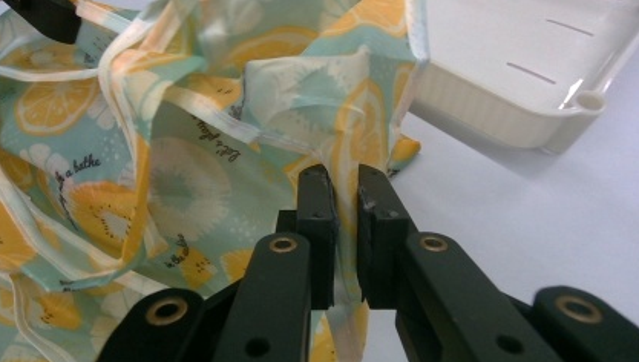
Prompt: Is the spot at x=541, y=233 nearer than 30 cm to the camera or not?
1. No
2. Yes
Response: 2

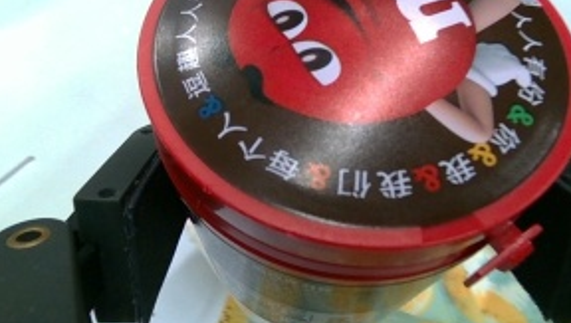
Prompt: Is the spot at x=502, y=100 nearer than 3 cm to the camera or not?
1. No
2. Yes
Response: 1

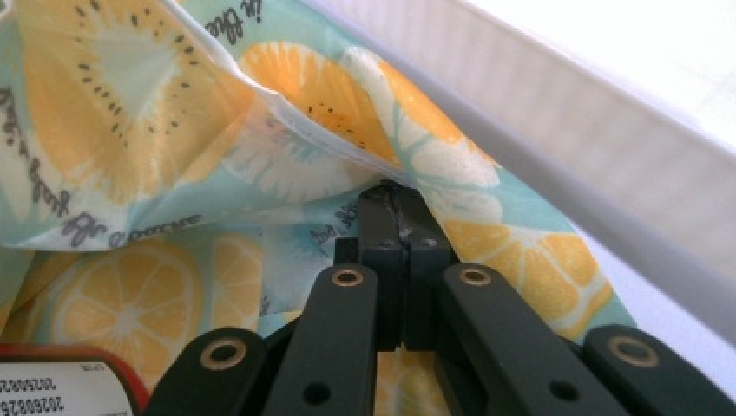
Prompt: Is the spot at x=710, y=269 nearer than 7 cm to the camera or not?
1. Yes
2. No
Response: 2

